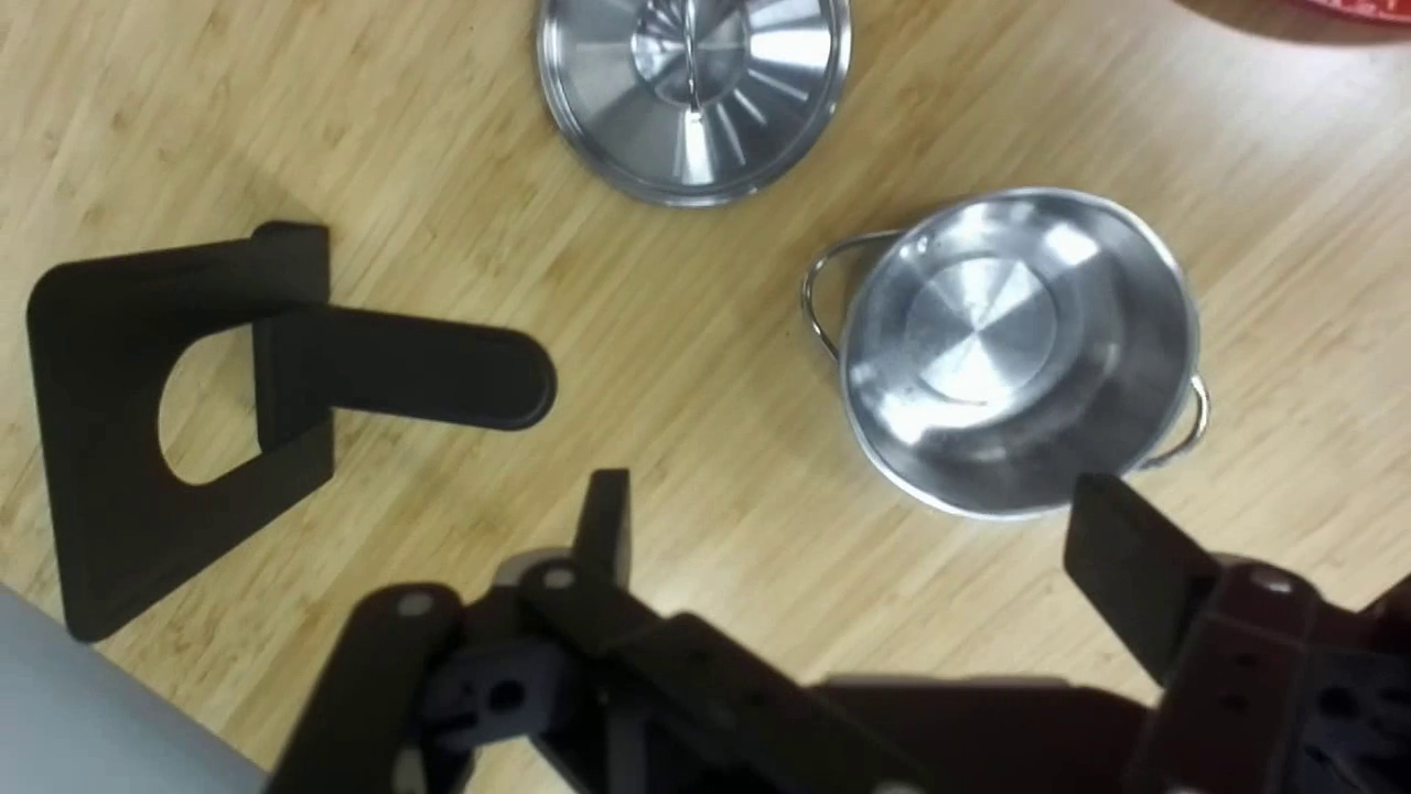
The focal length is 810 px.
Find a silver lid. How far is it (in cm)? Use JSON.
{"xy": [692, 84], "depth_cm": 31.1}
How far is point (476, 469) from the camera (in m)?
0.380
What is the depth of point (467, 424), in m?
0.372
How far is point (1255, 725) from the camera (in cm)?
8.0
